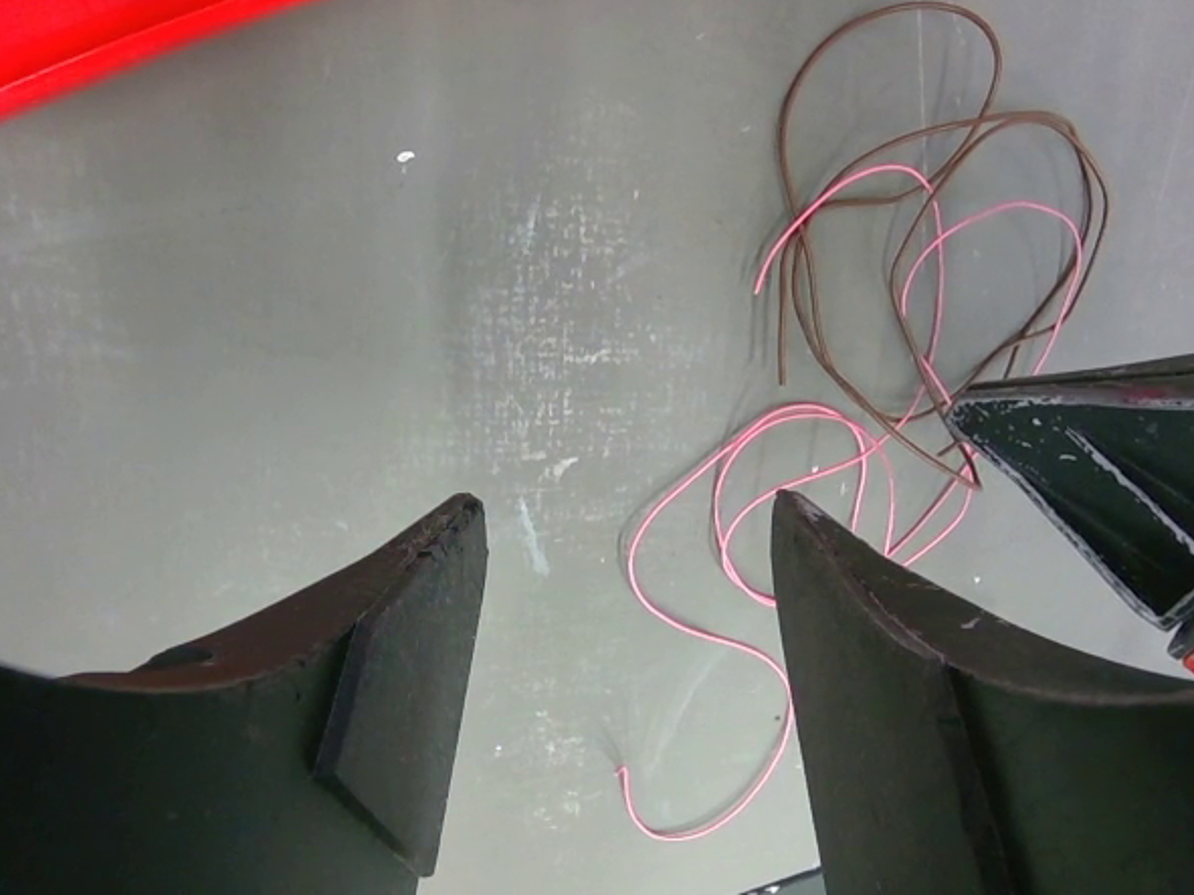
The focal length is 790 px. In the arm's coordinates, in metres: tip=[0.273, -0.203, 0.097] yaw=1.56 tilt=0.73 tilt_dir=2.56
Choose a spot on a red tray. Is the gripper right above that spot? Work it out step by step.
Red tray: pixel (69, 5)
Going straight down, the gripper lands at: (499, 407)
Error right in the picture ~ -0.081 m
Error up in the picture ~ 0.088 m
Picture right, in the arm's axes = (cos(yaw), sin(yaw)) = (cos(1.56), sin(1.56)) = (0.011, 1.000)
Picture up, in the arm's axes = (-sin(yaw), cos(yaw)) = (-1.000, 0.011)
Move = error right * picture right + error up * picture up = -0.081 * (0.011, 1.000) + 0.088 * (-1.000, 0.011) = (-0.089, -0.080) m
Goal = tip + move = (0.273, -0.203) + (-0.089, -0.080) = (0.184, -0.283) m
Length of the move = sqrt((-0.089)**2 + (-0.080)**2) = 0.120 m
Lined up (within 0.02 m)? 0.120 >= 0.02, so no
